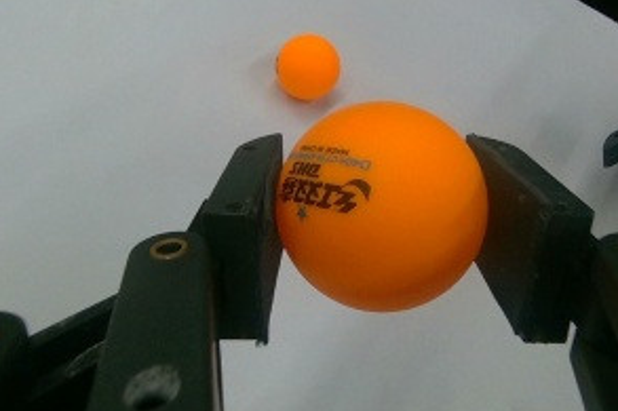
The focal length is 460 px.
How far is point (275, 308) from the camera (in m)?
0.225
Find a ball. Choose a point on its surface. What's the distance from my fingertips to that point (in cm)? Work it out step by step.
Where the fingertips would meet: at (367, 174), depth ≈ 11.2 cm
Ball: at (380, 207), depth ≈ 8.0 cm
Ahead = object depth - fingertip depth = 8.0 - 11.2 = -3.2 cm
Right of the fingertips ≈ -0.1 cm
Down from the fingertips ≈ 0.5 cm
Total distance = √(ahead² + right² + down²) = √((-3.2)² + (-0.1)² + 0.5²) = 3.2 cm
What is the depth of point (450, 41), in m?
0.363
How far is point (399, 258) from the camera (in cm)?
8.0
